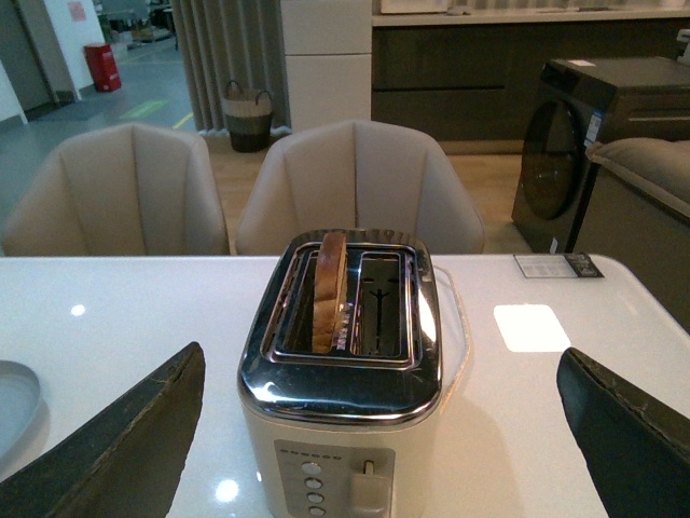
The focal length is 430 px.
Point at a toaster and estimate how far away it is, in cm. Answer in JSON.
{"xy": [341, 420], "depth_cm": 27.7}
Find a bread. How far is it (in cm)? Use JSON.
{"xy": [331, 272], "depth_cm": 35.5}
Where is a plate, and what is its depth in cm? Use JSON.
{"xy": [19, 387], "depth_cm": 53.1}
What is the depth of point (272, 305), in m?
0.37
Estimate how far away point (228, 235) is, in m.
0.90
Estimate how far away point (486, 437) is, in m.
0.47
